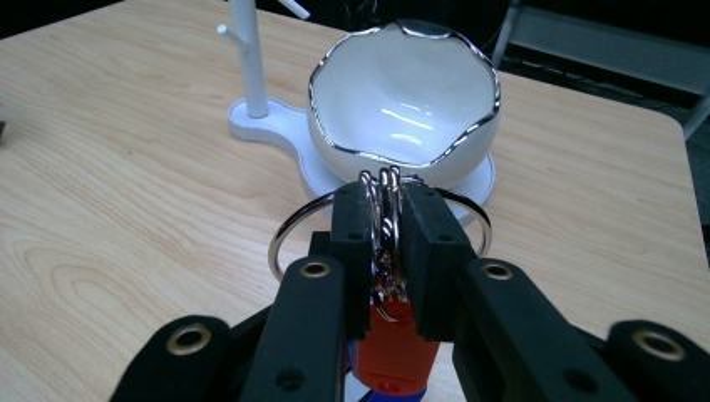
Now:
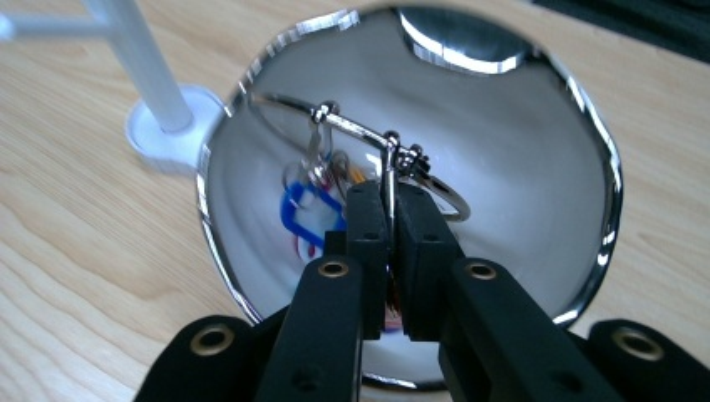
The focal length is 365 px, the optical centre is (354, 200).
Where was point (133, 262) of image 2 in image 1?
[235, 181]
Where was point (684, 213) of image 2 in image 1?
[573, 158]
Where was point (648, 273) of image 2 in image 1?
[554, 185]
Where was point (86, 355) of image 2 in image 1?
[212, 223]
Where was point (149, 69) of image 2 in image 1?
[256, 72]
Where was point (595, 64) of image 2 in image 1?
[515, 91]
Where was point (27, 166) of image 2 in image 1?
[161, 139]
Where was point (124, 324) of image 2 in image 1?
[234, 209]
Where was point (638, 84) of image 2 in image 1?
[542, 101]
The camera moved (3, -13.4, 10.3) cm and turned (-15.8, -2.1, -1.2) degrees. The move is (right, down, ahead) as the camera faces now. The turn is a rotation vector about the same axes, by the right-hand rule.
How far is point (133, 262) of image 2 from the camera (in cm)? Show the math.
Same point in image 1: (235, 181)
Lens distortion: small
With the camera's turn undone = (235, 181) rotated by (15.8, 2.1, 1.2) degrees = (245, 74)
Disparity in y = 74 − 262 = -188 px
Pixels from centre = 74 − 200 = -126 px
Depth = (focal length × move down − pixels from centre × move ahead) ÷ disparity = (365 × (-13.4) − (-126) × 10.3) ÷ (-188) = (-4891 − (-1297.8)) ÷ (-188) = -3593.2 ÷ (-188) = 19.1 cm
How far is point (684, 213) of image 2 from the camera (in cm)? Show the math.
Same point in image 1: (573, 158)
Lens distortion: small
With the camera's turn undone = (573, 158) rotated by (15.8, 2.1, 1.2) degrees = (611, 53)
Disparity in y = 53 − 213 = -160 px
Pixels from centre = 53 − 200 = -147 px
Depth = (focal length × move down − pixels from centre × move ahead) ÷ disparity = (365 × (-13.4) − (-147) × 10.3) ÷ (-160) = (-4891 − (-1514.1)) ÷ (-160) = -3376.9 ÷ (-160) = 21.1 cm
